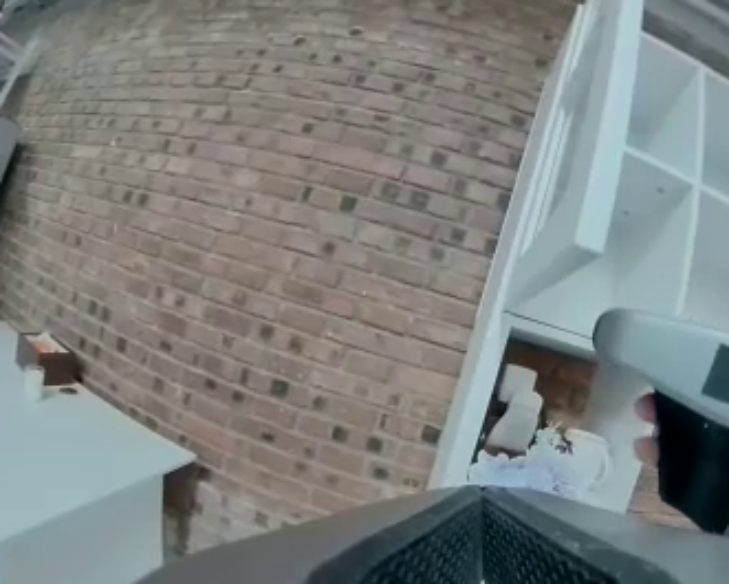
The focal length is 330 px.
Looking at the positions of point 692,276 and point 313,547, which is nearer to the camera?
point 313,547

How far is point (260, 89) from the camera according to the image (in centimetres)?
94.1

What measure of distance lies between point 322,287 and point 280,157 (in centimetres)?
37.1

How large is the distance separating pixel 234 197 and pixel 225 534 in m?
0.897

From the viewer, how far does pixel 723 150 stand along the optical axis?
49.4 cm

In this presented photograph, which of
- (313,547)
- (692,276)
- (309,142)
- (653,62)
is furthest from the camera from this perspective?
(309,142)

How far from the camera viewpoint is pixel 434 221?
2.526 ft

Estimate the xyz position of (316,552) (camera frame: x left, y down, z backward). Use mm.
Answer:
(15, 60, -67)

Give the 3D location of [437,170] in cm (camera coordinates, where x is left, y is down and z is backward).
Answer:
(-16.5, -30.0, -78.7)

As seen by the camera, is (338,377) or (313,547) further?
(338,377)

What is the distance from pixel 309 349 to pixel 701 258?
978 millimetres

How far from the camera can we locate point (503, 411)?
1.522 feet

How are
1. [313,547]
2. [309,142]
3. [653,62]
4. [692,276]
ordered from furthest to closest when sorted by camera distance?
1. [309,142]
2. [692,276]
3. [653,62]
4. [313,547]

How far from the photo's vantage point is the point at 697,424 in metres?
0.092

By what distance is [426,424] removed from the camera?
0.709 m

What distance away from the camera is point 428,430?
705mm

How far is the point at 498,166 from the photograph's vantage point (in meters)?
0.754

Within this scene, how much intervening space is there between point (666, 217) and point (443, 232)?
479 millimetres

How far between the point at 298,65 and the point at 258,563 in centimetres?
114.0

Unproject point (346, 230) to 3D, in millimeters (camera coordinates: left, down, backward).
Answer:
(44, -147, -816)

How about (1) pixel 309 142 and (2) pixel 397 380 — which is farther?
(1) pixel 309 142

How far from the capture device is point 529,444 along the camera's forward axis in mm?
368

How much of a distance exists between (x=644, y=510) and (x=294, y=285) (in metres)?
1.071
